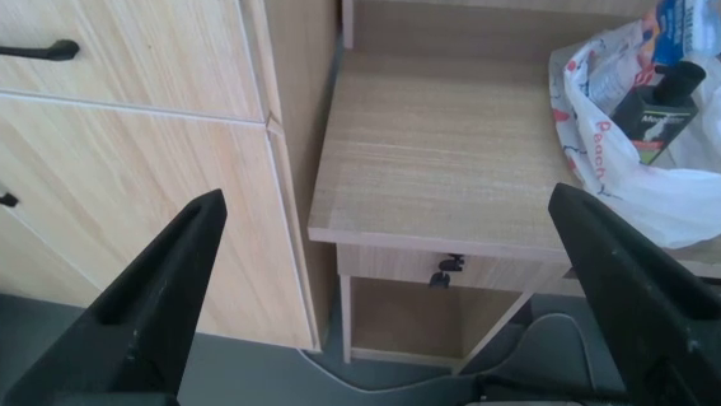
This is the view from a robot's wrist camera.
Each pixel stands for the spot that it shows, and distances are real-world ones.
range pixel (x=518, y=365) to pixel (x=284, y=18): 1005 millimeters
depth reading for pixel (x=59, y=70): 380 millimeters
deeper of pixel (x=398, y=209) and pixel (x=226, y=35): pixel (x=398, y=209)
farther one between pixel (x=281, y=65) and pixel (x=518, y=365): pixel (x=518, y=365)
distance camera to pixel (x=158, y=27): 331 millimeters
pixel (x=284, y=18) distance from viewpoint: 378 millimeters
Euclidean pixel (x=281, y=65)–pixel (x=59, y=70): 202 millimeters
